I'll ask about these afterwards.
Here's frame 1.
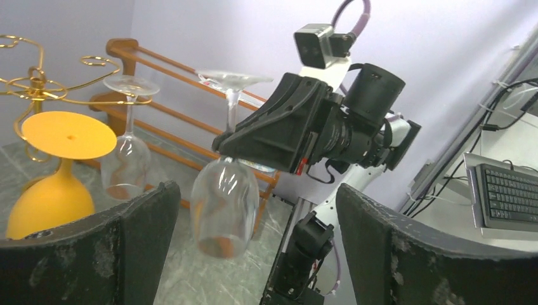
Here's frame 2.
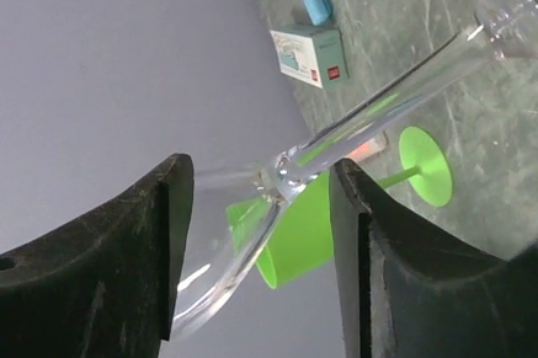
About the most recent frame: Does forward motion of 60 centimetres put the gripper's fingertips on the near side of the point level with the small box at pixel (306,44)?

No

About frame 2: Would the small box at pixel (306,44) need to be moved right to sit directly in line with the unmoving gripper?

No

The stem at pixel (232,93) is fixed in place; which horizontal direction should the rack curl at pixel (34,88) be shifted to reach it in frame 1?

Right

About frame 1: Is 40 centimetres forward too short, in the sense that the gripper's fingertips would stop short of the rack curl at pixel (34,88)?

No

